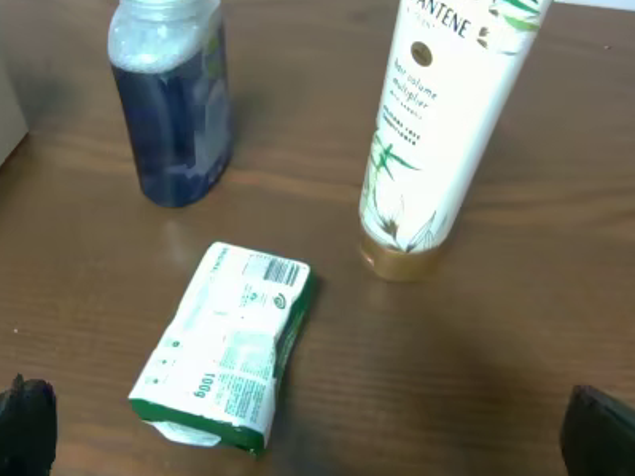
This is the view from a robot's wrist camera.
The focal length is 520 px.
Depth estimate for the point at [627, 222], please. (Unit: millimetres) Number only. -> 323
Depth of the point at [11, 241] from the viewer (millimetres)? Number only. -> 276
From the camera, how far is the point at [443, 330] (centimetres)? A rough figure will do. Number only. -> 26
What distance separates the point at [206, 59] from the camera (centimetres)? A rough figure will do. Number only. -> 25
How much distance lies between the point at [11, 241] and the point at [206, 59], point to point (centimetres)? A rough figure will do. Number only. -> 14
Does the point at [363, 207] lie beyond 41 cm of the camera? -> nope
